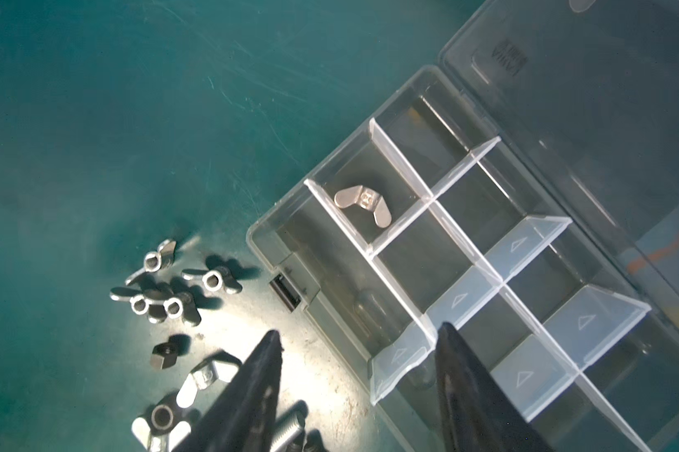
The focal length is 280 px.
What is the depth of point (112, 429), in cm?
26.5
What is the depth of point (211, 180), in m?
0.272
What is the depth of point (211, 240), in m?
0.269
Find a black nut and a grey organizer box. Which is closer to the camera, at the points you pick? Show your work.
Black nut: at (164, 351), depth ≈ 26.0 cm
Grey organizer box: at (483, 258), depth ≈ 20.0 cm
Depths: 20.0 < 26.0
Answer: grey organizer box
